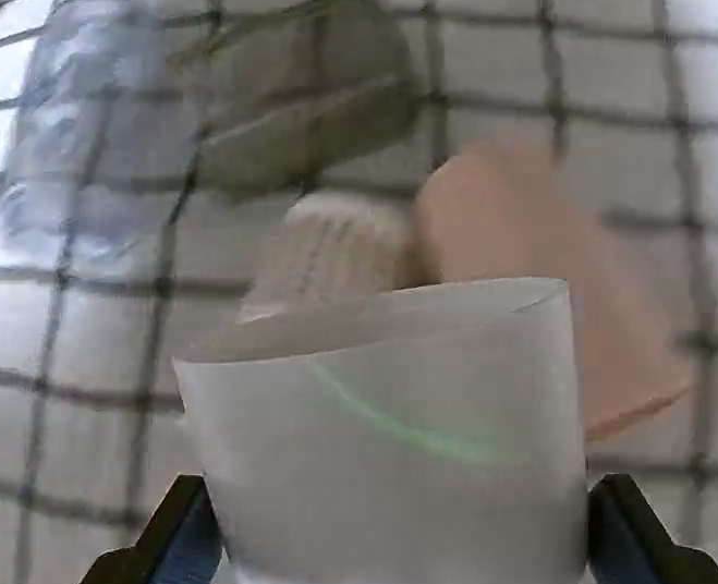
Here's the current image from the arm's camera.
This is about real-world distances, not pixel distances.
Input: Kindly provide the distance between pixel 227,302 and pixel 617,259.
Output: 16.4 centimetres
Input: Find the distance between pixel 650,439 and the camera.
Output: 24.0 centimetres
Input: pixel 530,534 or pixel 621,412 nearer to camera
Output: pixel 530,534
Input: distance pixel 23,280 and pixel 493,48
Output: 26.0 centimetres
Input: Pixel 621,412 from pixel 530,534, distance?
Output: 10.3 centimetres
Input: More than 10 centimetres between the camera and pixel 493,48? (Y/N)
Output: Y
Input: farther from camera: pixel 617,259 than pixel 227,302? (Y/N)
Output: N
